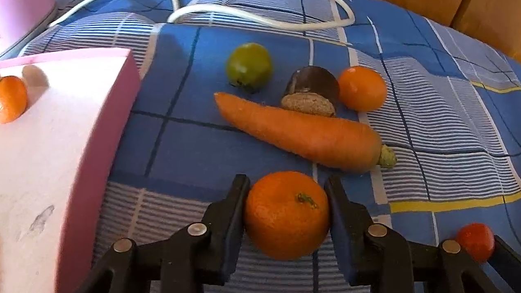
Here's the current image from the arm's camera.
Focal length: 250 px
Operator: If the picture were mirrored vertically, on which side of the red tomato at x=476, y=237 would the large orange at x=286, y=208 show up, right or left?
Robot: left
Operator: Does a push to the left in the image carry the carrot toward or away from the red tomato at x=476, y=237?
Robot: away from
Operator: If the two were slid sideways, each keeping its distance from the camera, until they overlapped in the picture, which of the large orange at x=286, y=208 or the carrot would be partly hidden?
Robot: the carrot
